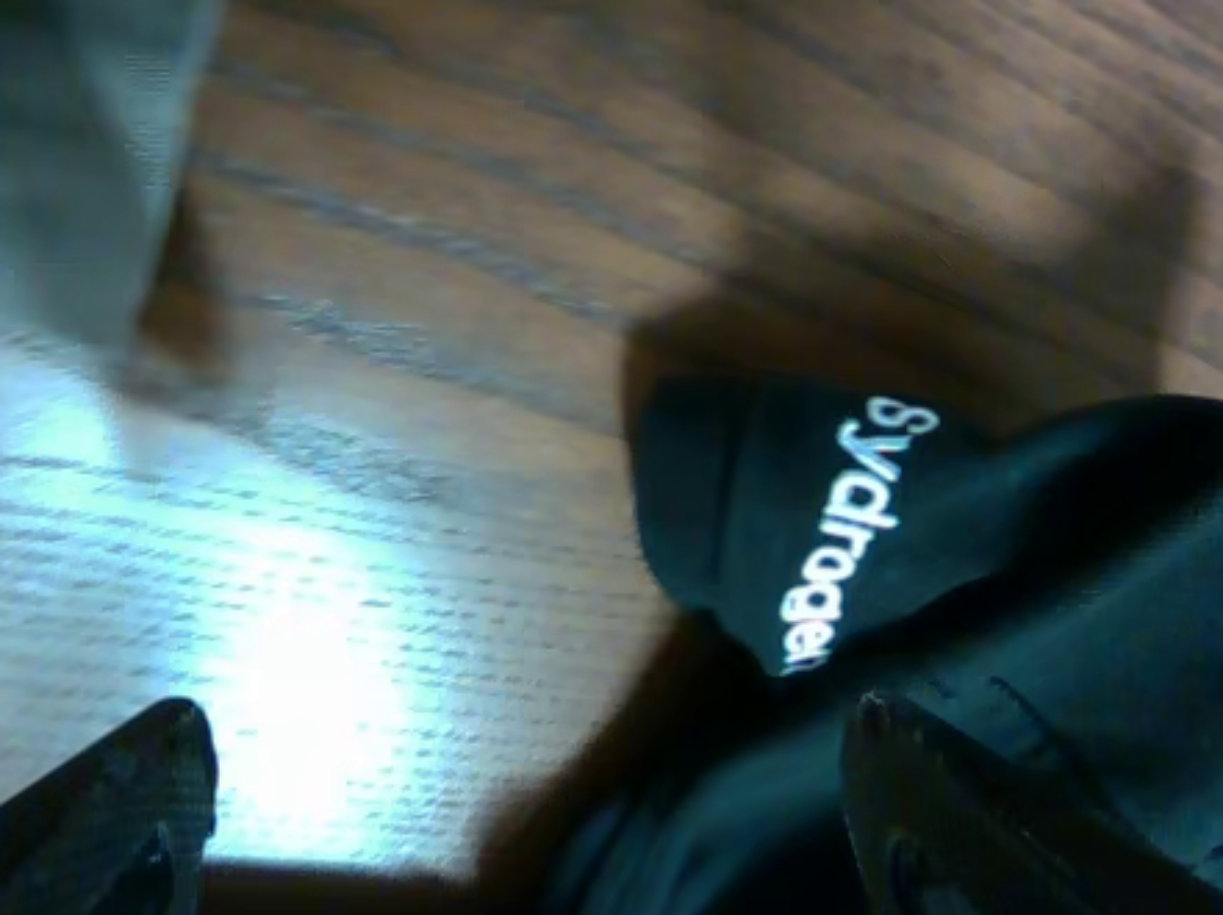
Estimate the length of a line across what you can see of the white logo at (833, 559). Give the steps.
Real size ≈ 4.6 cm
Opposite edges: (787, 675), (897, 403)
Apparent size = √((897 − 787)² + (675 − 403)²) = 293 px
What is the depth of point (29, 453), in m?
0.122
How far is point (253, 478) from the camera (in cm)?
13.1
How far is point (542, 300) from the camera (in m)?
0.131
